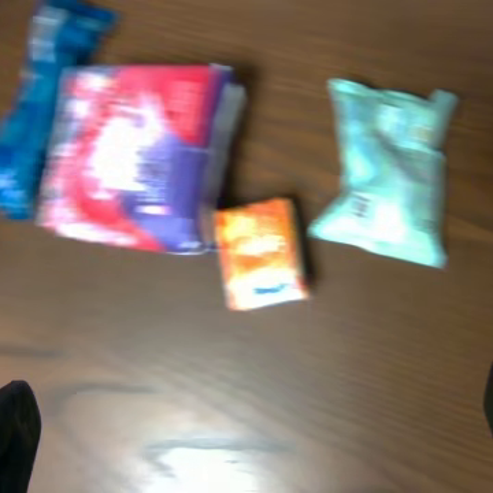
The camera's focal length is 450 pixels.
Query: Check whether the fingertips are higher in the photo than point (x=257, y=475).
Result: yes
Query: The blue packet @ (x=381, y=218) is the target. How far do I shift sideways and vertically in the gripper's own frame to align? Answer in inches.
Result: right by 3.5 in, down by 1.5 in
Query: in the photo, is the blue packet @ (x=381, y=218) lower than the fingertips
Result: no
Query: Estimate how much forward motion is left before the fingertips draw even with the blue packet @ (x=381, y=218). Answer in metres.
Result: 0.209 m
